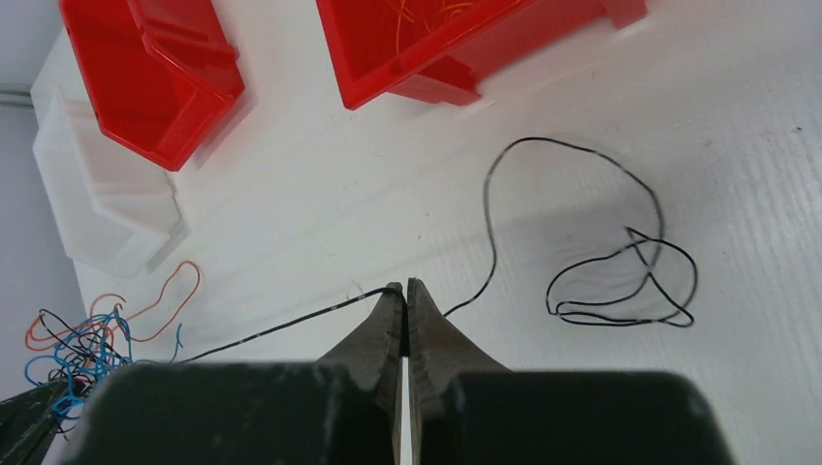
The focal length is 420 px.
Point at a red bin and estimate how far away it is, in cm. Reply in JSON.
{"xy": [155, 53], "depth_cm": 31.2}
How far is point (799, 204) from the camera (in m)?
0.175
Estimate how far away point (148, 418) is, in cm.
3.0
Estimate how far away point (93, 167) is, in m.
0.413
